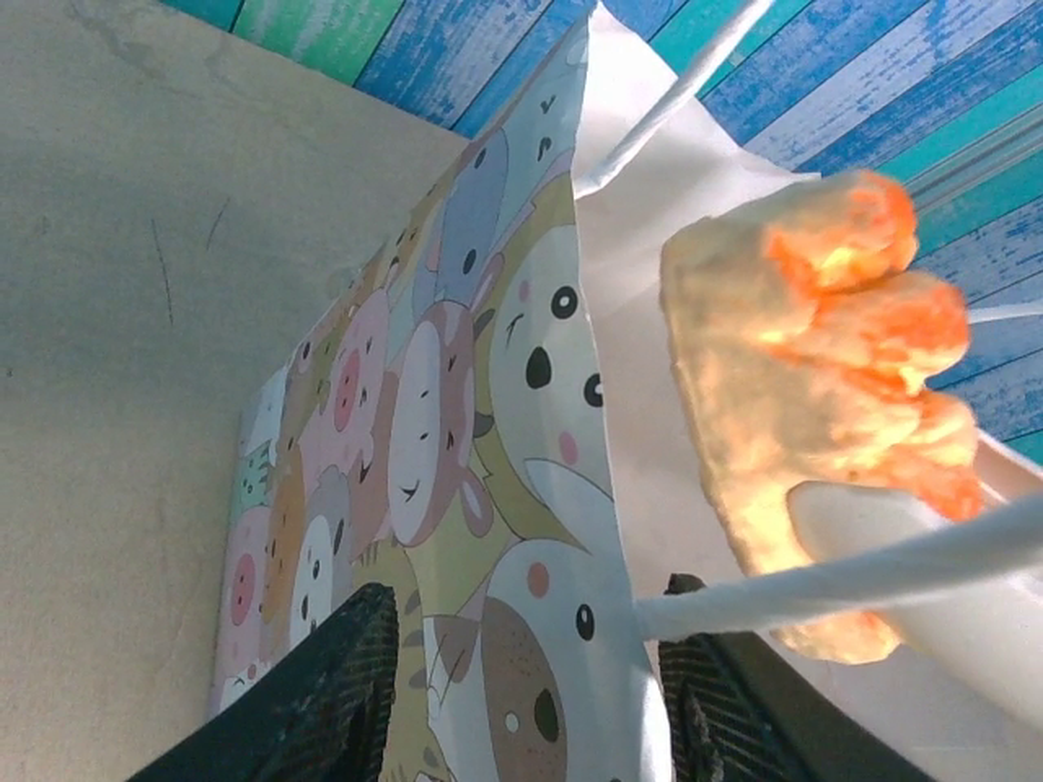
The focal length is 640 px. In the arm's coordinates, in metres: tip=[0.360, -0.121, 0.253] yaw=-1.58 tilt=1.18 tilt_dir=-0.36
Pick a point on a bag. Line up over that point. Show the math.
Bag: pixel (426, 455)
Going straight down, the gripper lands at: (528, 612)
Gap right in the image ≈ 0.000 m
Gap up in the image ≈ 0.041 m
Image right, in the arm's axes = (cos(yaw), sin(yaw)) = (cos(-1.58), sin(-1.58)) = (-0.009, -1.000)
Image up, in the arm's axes = (-sin(yaw), cos(yaw)) = (1.000, -0.009)
Move = gap right · image right + gap up · image up = 0.000 · (-0.009, -1.000) + 0.041 · (1.000, -0.009) = (0.041, 0.000) m
Target = tip + move = (0.360, -0.121) + (0.041, 0.000) = (0.401, -0.121) m
Length of the move = √(0.041² + 0.000²) = 0.041 m
Lined up to begin with (within 0.02 m)? 0.041 ≥ 0.02, so no
